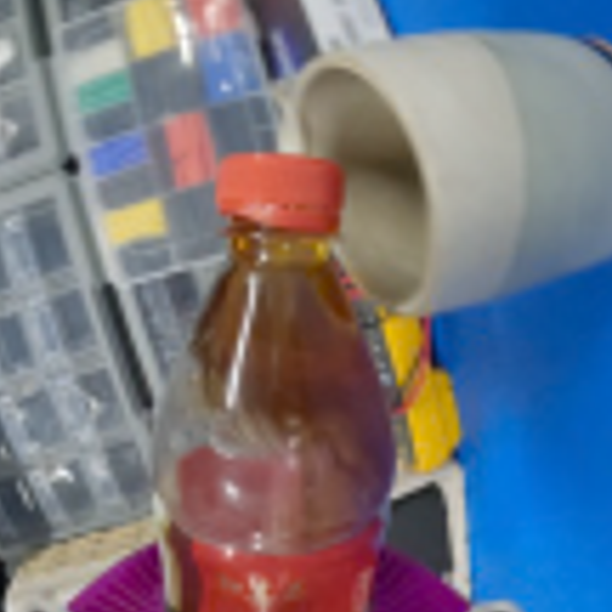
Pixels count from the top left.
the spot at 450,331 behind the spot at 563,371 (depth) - 9.7 cm
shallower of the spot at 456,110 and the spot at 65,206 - The spot at 456,110
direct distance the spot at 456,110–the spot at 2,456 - 38.3 cm
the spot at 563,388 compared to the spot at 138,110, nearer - The spot at 563,388
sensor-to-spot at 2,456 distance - 32.2 cm
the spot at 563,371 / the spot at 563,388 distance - 0.9 cm
